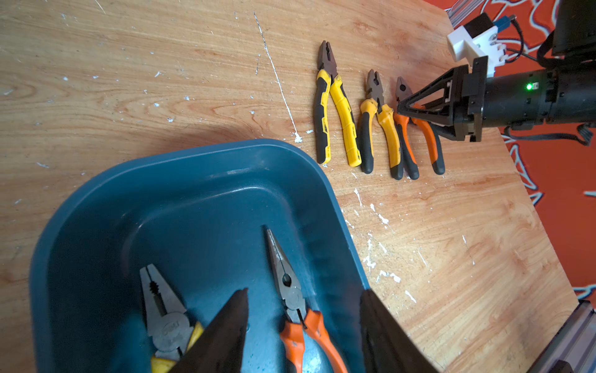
<question>Compared with the spot now at the image centre, does the long-nosed orange-and-black-handled steel pliers at [402, 88] slip out of the picture later or earlier when the camera turns left?
[A] later [B] earlier</question>
<answer>[B] earlier</answer>
<question>If a line-scan sensor read this frame column by column starting from the right edge, which would it capture first, the orange-handled pliers at [311, 324] or the long-nosed orange-and-black-handled steel pliers at [402, 88]?
[A] the orange-handled pliers [B] the long-nosed orange-and-black-handled steel pliers</question>
<answer>[B] the long-nosed orange-and-black-handled steel pliers</answer>
<question>Does the orange-handled pliers at [311, 324] fail to be farther from the camera than the long-nosed orange-and-black-handled steel pliers at [402, 88]?
[A] yes [B] no</question>
<answer>[A] yes</answer>
<question>Would the orange-handled pliers at [311, 324] need a longer hook than the long-nosed orange-and-black-handled steel pliers at [402, 88] to pull it in to the camera?
[A] yes [B] no</question>
<answer>[B] no</answer>
